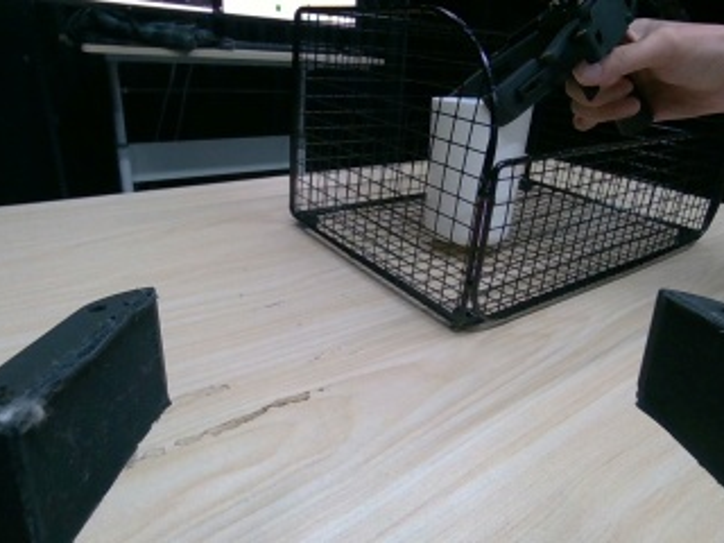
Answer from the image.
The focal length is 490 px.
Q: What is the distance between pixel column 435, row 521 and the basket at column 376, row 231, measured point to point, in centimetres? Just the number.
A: 26.9
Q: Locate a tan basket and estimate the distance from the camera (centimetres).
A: no tan basket visible
